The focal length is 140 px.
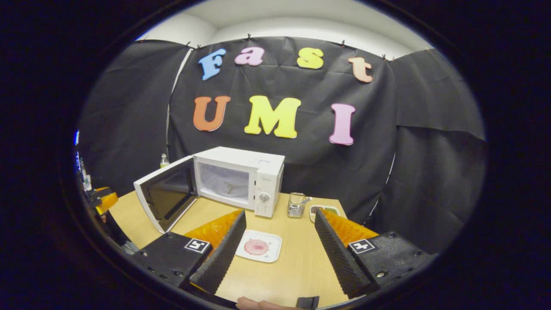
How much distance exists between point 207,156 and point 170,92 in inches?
35.35

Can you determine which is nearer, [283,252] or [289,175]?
[283,252]

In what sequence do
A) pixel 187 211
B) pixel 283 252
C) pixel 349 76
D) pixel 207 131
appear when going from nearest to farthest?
pixel 283 252, pixel 187 211, pixel 349 76, pixel 207 131

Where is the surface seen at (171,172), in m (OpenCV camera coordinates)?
(-0.445, 0.066, 0.459)

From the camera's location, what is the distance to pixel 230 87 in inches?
33.22

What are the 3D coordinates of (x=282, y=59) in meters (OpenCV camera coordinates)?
(0.042, -0.801, 0.746)

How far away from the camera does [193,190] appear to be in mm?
618

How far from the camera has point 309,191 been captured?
2.968 ft

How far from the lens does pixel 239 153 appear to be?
80.5 centimetres

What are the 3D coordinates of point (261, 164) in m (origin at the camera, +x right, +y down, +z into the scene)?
(-0.066, 0.032, 0.631)

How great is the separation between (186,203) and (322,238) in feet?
2.175

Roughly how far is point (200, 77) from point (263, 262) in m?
1.362

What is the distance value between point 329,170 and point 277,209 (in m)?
0.446

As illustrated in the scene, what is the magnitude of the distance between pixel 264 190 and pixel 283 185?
40.2 centimetres

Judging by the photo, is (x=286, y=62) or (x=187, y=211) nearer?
(x=187, y=211)

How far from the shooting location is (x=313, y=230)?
50.3 cm

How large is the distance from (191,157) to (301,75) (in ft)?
2.836

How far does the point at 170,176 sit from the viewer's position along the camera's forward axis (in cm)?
45.6

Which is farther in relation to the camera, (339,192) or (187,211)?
(339,192)

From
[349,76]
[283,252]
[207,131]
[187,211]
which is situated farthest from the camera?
[207,131]

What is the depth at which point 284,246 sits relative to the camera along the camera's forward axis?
1.308 ft

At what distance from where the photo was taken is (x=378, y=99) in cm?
67.8

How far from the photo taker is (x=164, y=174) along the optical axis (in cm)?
41.6
